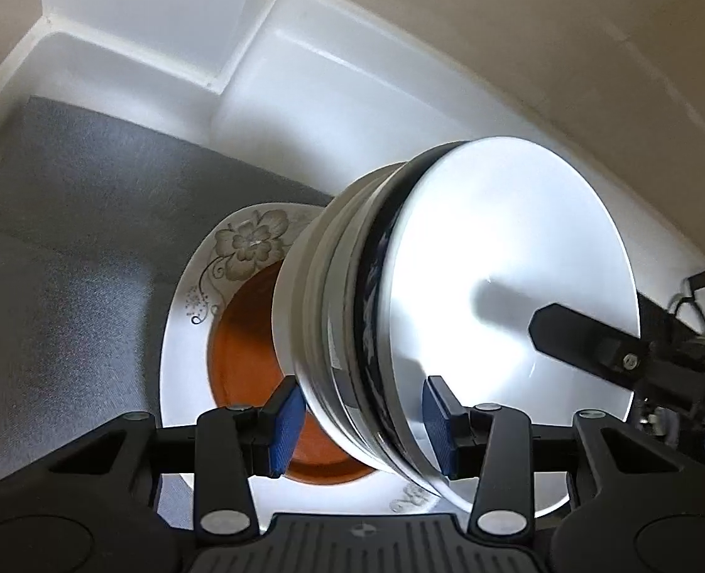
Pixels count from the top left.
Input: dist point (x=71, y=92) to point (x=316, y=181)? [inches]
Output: That's roughly 8.2in.
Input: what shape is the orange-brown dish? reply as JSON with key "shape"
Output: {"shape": "round"}
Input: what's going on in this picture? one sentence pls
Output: A black two-jaw gripper with blue pads holds a tilted stack of dishes above a floral plate and an orange-brown dish on a grey surface.
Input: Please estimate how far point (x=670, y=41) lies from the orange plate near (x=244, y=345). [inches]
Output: Close to 16.9in.
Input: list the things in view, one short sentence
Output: A stack of dishes, a floral plate, an orange-brown dish, a grey mat, a white basin or tray edge and a black gripper.
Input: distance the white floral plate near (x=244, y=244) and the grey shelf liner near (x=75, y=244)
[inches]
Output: 4.6in or so.
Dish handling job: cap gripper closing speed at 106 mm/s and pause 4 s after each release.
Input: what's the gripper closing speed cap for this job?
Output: 106 mm/s
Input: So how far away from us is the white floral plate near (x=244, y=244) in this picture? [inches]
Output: It's about 11.9in away.
